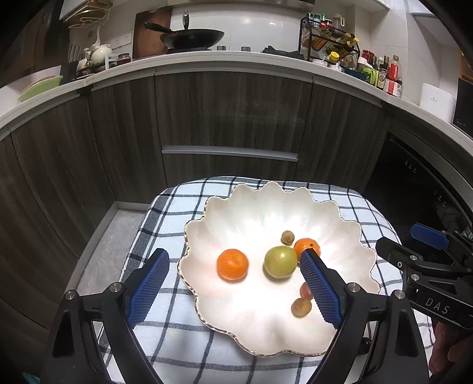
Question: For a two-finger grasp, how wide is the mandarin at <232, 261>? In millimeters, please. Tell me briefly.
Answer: The estimated width of the mandarin at <232, 261> is 42 mm.

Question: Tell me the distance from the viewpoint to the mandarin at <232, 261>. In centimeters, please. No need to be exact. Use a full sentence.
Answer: Relative to the camera, the mandarin at <232, 261> sits at a depth of 23 cm.

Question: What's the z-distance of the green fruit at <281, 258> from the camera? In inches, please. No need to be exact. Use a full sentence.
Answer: Along the camera's viewing axis, the green fruit at <281, 258> is 9 in out.

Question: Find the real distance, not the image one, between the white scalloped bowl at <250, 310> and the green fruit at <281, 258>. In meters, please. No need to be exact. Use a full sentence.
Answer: The Euclidean distance from the white scalloped bowl at <250, 310> to the green fruit at <281, 258> measures 0.08 m.

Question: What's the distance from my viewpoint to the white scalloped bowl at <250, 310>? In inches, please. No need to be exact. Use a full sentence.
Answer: The white scalloped bowl at <250, 310> lies at roughly 8 in from the camera.

